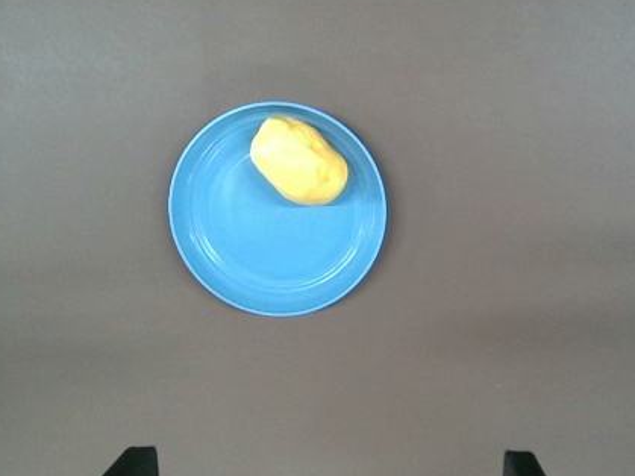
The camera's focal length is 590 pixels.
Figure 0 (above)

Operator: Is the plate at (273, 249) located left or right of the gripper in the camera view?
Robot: left
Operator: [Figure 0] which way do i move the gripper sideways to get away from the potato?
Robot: right
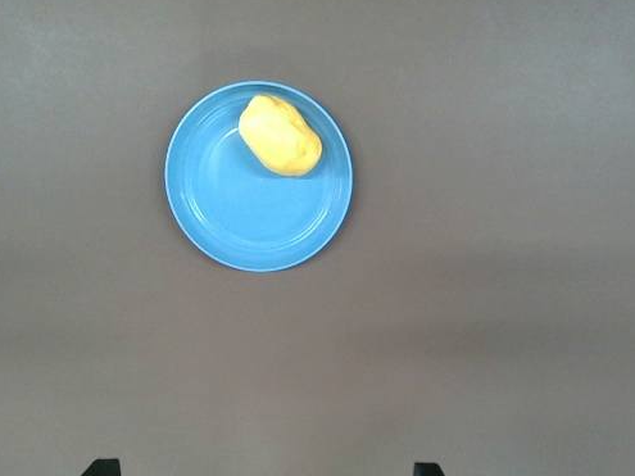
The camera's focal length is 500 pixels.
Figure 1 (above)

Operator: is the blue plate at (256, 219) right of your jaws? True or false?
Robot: False.
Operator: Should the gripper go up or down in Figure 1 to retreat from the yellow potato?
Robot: down
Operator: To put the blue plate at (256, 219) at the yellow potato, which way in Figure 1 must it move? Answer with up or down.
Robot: up
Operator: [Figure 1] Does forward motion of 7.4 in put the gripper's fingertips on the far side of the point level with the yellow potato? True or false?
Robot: False.
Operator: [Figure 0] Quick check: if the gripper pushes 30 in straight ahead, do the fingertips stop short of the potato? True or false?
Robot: False.
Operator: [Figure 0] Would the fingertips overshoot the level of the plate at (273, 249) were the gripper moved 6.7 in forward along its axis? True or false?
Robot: False.
